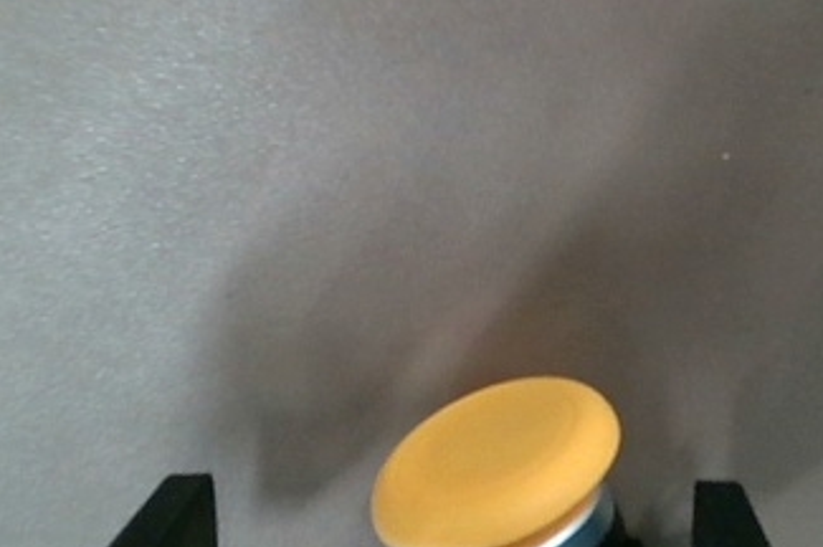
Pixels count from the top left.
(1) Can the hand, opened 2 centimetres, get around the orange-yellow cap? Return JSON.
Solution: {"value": false}
